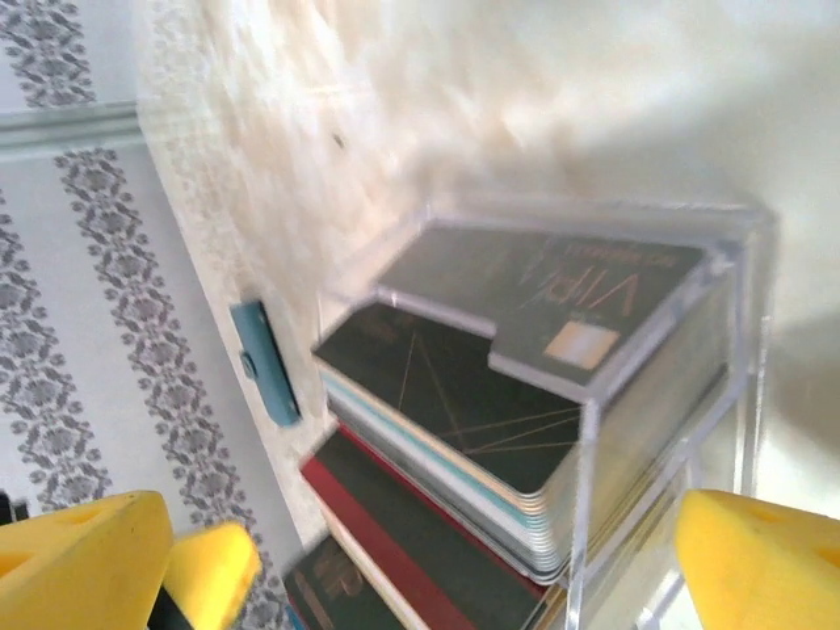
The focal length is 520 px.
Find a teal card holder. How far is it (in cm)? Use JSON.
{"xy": [267, 360], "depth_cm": 40.3}
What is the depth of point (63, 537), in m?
0.072
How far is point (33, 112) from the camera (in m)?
0.610
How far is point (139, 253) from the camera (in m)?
0.665
